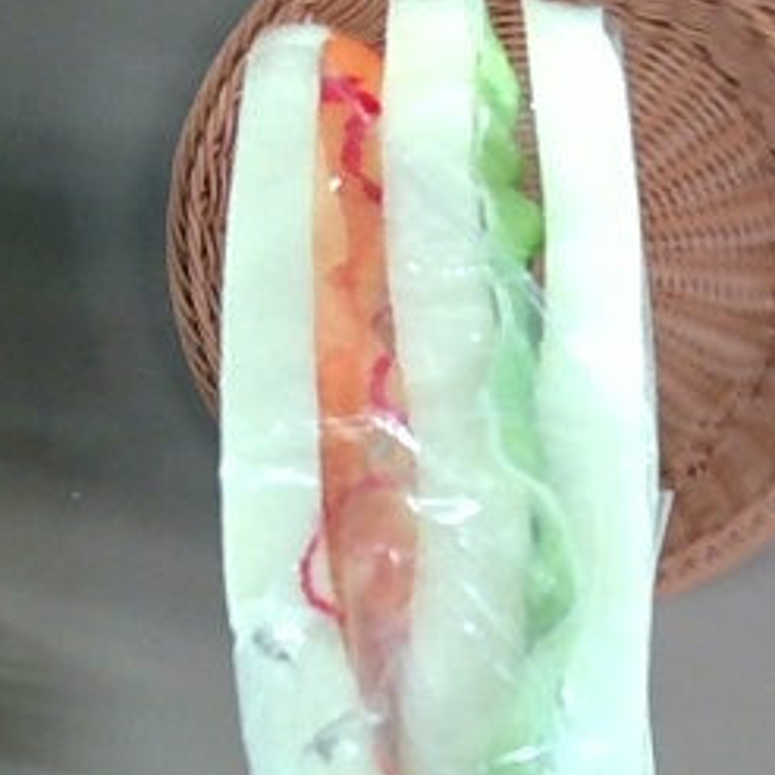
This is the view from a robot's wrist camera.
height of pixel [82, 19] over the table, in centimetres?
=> 0.0
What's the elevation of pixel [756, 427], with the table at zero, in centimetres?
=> 2.8
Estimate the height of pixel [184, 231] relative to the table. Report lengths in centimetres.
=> 4.6
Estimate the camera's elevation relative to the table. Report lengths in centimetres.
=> 52.9
